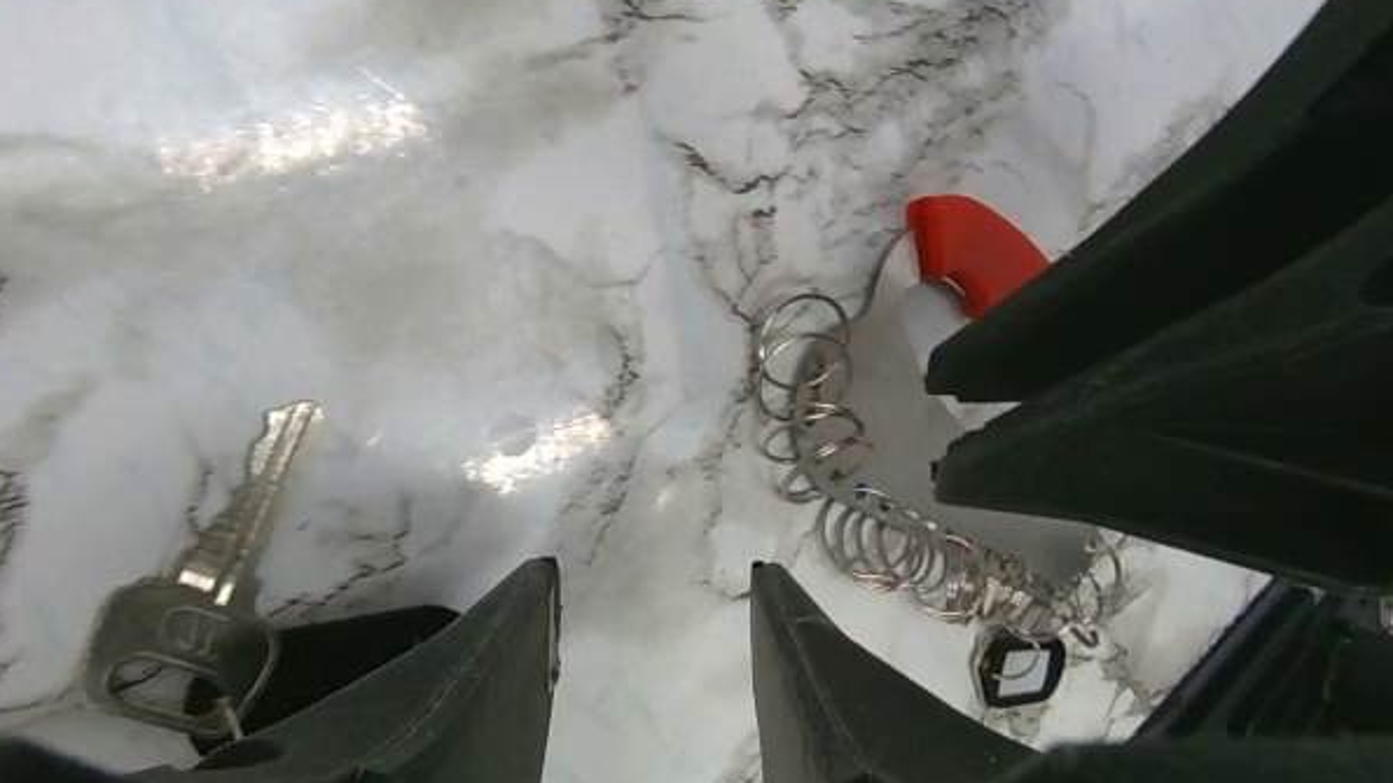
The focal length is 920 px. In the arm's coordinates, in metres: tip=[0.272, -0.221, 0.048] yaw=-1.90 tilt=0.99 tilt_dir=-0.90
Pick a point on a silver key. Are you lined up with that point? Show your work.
Silver key: at (197, 597)
Spot straight below the gripper: (543, 552)
Gap right in the image ≈ -0.060 m
Gap up in the image ≈ 0.000 m
Image right, in the arm's axes = (cos(yaw), sin(yaw)) = (cos(-1.90), sin(-1.90)) = (-0.323, -0.946)
Image up, in the arm's axes = (-sin(yaw), cos(yaw)) = (0.946, -0.323)
Move = gap right × image right + gap up × image up = -0.060 × (-0.323, -0.946) + 0.000 × (0.946, -0.323) = (0.019, 0.057) m
Target = tip + move = (0.272, -0.221) + (0.019, 0.057) = (0.291, -0.164) m
Distance to move = √(0.019² + 0.057²) = 0.060 m
Lined up (within 0.02 m)? 0.060 ≥ 0.02, so no
